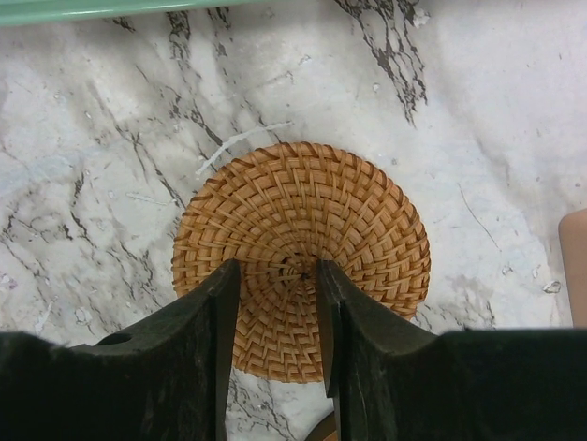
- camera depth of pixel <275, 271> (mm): 152
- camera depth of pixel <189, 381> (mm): 73
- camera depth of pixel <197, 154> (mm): 146
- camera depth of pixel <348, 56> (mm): 138
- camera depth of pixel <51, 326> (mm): 162
